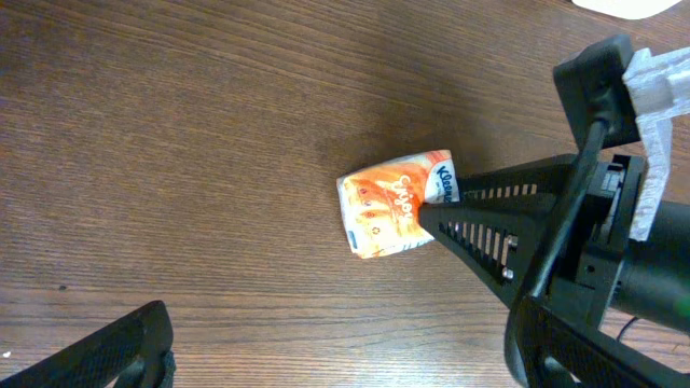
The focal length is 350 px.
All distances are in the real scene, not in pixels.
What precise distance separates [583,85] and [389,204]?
0.11 m

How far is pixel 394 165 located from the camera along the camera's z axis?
8.54 inches

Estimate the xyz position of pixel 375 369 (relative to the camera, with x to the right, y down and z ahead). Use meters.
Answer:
(0.021, 0.120, 0.241)

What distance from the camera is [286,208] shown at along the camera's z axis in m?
0.22

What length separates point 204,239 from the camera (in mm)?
211

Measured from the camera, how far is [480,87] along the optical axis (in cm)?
26.2

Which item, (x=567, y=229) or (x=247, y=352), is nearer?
(x=567, y=229)

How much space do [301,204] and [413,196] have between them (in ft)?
0.23

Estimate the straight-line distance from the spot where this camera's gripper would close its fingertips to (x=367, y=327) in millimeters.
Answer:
155

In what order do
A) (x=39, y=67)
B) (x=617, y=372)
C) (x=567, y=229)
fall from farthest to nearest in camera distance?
(x=39, y=67)
(x=567, y=229)
(x=617, y=372)

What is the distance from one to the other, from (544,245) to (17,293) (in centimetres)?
26.3

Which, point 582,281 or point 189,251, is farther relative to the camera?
point 189,251

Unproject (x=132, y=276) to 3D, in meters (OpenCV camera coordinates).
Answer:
(-0.123, 0.047, 0.201)

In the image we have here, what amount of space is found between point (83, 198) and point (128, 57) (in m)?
0.09

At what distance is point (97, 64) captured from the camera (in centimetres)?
19.6

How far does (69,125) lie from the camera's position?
0.19 metres

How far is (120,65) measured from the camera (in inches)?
7.83

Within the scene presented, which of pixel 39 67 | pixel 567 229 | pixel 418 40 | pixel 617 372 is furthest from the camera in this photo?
pixel 418 40

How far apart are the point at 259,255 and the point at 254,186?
43 millimetres

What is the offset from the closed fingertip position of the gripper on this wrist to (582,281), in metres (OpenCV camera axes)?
(0.100, 0.002, 0.049)

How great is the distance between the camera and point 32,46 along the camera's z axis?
0.19 m

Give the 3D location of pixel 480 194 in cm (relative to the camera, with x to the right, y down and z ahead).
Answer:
(9.0, 0.0, 23.3)

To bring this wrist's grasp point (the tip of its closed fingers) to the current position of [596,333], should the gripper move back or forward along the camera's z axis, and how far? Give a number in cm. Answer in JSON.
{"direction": "back", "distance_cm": 2.1}

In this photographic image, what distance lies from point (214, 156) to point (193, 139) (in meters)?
0.01

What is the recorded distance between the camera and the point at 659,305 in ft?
0.49

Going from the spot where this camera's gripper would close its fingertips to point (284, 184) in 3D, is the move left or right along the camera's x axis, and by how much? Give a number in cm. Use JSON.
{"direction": "left", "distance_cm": 3.8}

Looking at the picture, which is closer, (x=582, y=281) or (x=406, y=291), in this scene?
(x=582, y=281)
